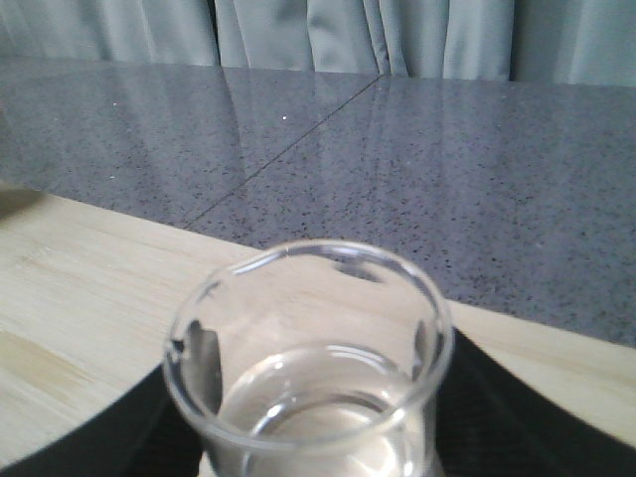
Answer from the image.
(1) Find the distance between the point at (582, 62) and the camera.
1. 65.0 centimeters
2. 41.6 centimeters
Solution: 2
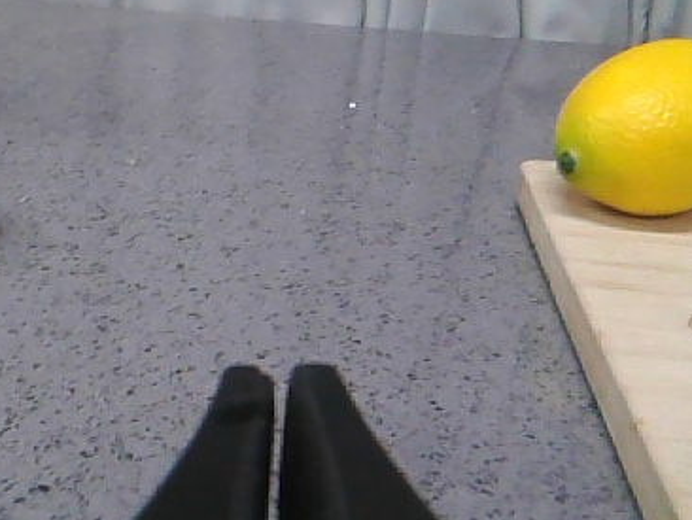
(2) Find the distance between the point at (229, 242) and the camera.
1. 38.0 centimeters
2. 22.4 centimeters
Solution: 1
